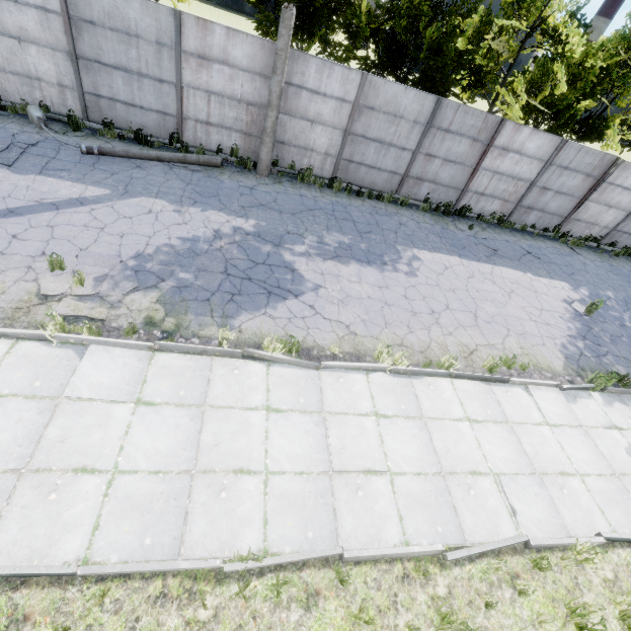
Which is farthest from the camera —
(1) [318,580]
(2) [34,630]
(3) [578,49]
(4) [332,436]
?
(3) [578,49]

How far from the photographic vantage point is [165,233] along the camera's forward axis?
8.01 meters

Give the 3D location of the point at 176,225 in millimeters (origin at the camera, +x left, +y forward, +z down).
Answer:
(3589, 8368, -2334)

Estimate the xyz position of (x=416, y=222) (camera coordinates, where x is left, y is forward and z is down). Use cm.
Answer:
(-396, 1263, -364)

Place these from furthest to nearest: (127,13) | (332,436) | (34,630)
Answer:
(127,13)
(332,436)
(34,630)

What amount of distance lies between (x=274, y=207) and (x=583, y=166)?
13489 mm

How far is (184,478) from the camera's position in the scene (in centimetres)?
443

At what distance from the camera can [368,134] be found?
12.1 meters

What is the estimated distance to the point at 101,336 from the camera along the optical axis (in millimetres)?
5585

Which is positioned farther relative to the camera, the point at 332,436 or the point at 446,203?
the point at 446,203

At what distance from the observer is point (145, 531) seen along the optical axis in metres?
3.93

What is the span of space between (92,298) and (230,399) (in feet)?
10.9

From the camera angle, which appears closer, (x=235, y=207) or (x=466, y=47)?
(x=235, y=207)

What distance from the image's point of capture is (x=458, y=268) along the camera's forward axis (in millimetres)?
10830

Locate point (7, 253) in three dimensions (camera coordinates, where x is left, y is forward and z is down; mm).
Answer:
(5984, 6284, -1202)

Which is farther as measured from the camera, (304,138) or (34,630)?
(304,138)

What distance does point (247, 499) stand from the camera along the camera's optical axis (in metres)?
4.46

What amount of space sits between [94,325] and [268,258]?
416 centimetres

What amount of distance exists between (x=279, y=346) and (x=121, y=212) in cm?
559

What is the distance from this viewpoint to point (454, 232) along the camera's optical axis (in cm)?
1292

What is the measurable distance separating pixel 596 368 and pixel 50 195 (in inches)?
584

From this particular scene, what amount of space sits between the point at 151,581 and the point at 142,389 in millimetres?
2510

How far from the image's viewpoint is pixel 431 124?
12.2 metres
